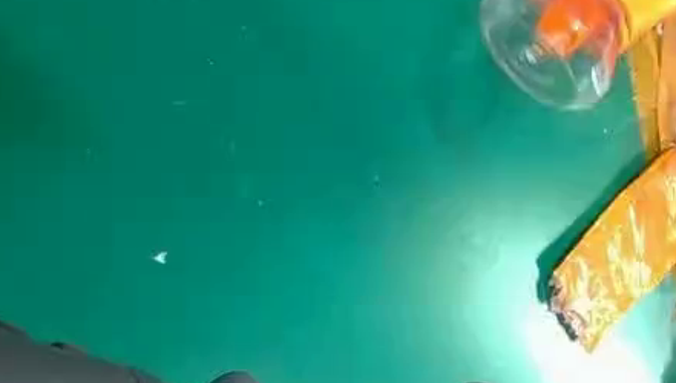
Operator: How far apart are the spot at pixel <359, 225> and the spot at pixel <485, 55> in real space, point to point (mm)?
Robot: approx. 100 mm
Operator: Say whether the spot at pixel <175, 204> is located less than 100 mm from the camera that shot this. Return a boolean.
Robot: false
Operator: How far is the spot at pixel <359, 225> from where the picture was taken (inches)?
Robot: approx. 12.6 in
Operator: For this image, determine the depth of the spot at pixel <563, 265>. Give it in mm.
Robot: approx. 429 mm
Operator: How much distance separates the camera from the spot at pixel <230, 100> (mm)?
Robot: approx. 253 mm
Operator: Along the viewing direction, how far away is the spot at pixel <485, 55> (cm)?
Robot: approx. 31.9 cm
